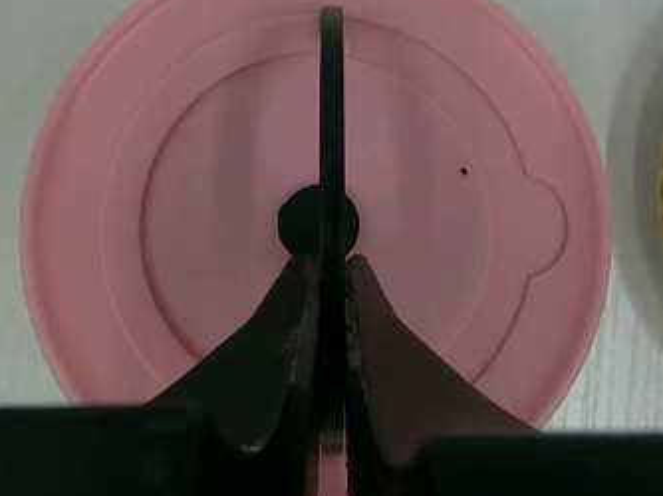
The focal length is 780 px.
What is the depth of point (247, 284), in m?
0.17
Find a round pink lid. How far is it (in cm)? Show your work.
Location: (179, 135)
Opposite edges: (30, 164), (605, 191)
Size in pixels = √((605 - 30)² + (191 - 164)²) = 576 px
True size ≈ 12.1 cm
Depth = focal length × true size / size in pixels = 780 × 12.1 / 576 = 16.4 cm
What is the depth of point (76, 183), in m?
0.16
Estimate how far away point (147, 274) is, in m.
0.17
